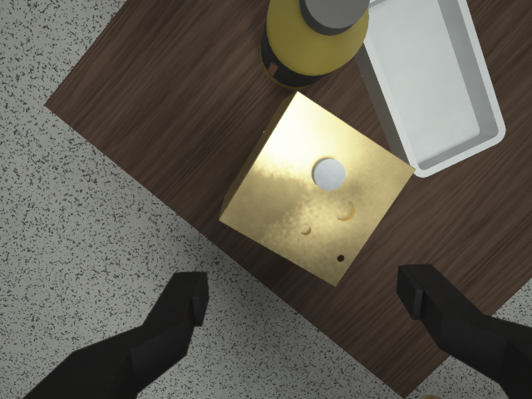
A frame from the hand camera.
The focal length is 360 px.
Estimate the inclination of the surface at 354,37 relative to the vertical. Around 30°.
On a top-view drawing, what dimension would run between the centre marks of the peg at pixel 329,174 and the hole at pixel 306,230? Around 3.9 centimeters.
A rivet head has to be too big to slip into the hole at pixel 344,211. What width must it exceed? Around 1.4 centimeters.
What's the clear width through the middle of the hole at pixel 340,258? Around 0.5 centimeters.
